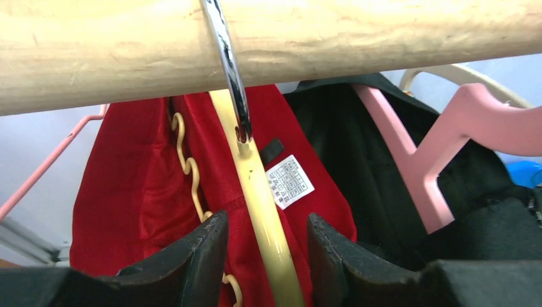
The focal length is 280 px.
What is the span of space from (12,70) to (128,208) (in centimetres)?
13.1

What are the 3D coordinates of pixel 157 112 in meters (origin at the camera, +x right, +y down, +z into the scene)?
(-0.080, -0.030, 0.194)

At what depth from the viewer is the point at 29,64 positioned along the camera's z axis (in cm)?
8.0

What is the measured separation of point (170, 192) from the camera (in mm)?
195

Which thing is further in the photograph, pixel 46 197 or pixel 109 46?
pixel 46 197

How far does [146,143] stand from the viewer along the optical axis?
0.194 m

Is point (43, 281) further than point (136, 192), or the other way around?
point (136, 192)

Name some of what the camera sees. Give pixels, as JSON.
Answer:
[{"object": "pink hanger", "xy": [441, 141]}, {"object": "cream hanger", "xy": [262, 198]}, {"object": "wooden rail", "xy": [268, 45]}, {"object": "white care label", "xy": [289, 181]}]

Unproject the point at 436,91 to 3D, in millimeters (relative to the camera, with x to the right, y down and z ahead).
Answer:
(254, -98, 419)

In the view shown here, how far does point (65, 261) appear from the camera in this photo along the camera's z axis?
1.893 ft

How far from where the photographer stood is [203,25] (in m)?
0.085

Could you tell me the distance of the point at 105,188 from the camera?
0.642 ft

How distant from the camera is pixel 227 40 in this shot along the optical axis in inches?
3.29

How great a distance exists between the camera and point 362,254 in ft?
0.272

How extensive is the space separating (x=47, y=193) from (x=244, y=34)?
59.3 cm

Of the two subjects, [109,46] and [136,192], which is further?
[136,192]

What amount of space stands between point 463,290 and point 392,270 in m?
0.039

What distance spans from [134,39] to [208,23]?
0.075ft
